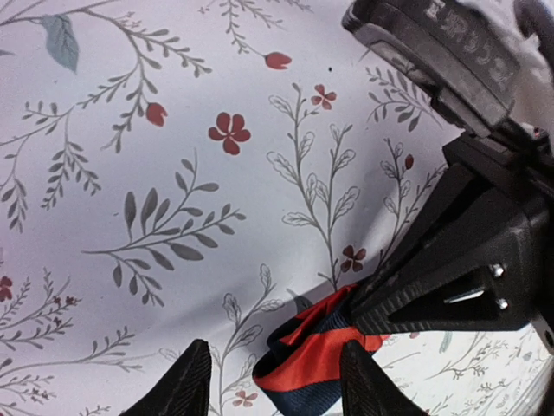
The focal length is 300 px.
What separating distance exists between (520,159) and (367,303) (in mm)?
84

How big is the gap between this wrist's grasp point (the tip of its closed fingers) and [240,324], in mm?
31

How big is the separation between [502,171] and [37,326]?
20.2 centimetres

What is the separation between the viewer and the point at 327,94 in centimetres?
12.7

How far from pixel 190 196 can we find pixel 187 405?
0.248 feet

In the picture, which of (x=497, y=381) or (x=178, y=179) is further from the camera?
(x=497, y=381)

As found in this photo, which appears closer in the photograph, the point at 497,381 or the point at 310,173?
the point at 310,173

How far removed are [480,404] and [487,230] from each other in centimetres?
24.0

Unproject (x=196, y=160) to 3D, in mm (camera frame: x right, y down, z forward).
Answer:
(-31, -17, 113)

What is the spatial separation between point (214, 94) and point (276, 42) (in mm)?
38

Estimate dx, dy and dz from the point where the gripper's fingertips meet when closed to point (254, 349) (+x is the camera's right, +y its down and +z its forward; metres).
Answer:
(-0.009, 0.014, 0.029)

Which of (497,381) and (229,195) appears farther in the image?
(497,381)

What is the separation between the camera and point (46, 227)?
3.81 inches

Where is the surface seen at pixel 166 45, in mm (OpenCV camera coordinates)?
(-45, -67, 107)

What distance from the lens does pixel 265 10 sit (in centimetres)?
11.7

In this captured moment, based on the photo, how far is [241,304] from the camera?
0.120m

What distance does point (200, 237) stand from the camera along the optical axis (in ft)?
0.377

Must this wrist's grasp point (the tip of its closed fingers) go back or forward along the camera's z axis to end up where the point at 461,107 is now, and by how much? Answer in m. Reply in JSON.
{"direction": "back", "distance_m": 0.028}

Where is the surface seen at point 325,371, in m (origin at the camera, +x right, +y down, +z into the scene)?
(0.021, 0.069, 0.107)

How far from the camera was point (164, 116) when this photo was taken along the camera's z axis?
0.109m

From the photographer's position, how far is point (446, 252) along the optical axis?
0.089 m

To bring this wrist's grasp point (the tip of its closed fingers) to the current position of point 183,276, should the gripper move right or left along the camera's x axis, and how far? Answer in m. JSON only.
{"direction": "left", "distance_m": 0.037}

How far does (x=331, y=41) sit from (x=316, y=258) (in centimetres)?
10.3

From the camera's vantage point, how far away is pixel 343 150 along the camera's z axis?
0.130m

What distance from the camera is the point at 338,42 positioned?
0.127m
